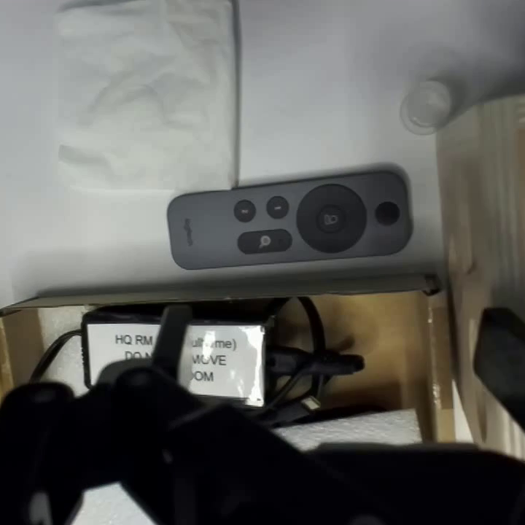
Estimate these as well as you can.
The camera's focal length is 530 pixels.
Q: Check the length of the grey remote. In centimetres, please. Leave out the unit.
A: 14.1
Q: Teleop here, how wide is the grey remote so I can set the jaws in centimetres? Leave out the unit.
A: 4.7
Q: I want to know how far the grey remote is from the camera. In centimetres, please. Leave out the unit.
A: 30.9
